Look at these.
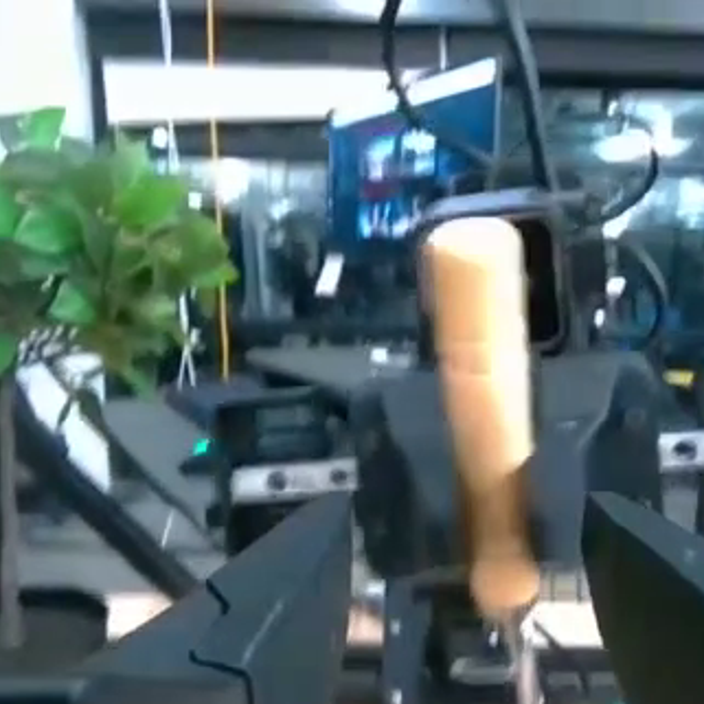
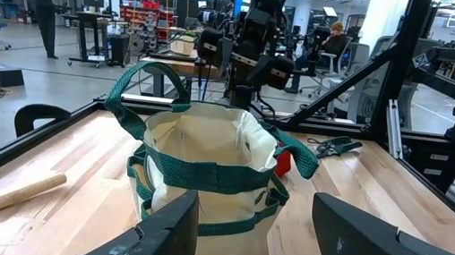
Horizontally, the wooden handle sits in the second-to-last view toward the right.
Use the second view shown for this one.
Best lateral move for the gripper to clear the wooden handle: right.
